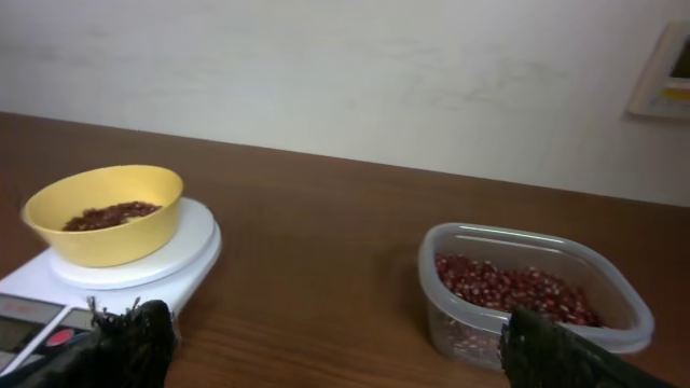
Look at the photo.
The off-center distance of the bowl at 109,247 from the gripper centerline is 7.3 inches to the left.
Along the tool axis, the scale at 46,289 sits beyond the tool tip by 6.1 inches.
Relative to the end effector, the scale at 46,289 falls on the left.
In the gripper's forward direction, the gap from the tips to the bowl at 109,247 measures 6.2 inches.
